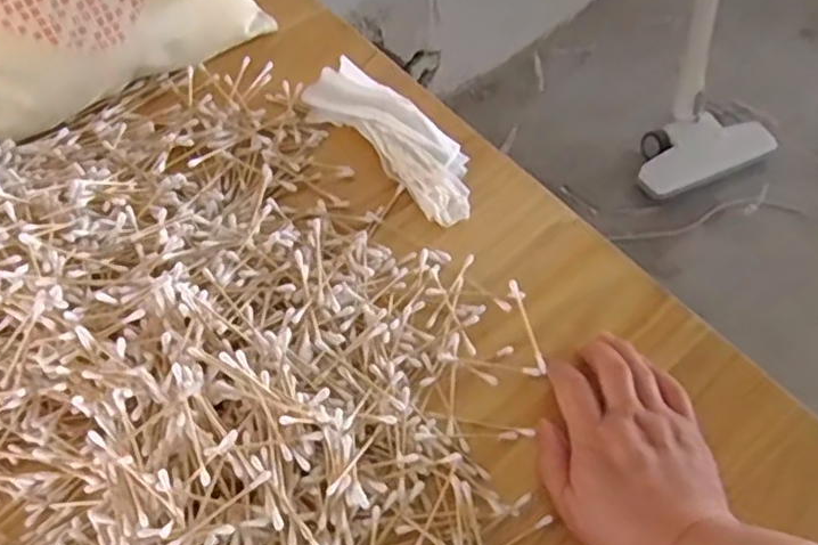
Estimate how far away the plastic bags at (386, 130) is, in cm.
56.6
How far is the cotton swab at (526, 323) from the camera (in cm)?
51.3
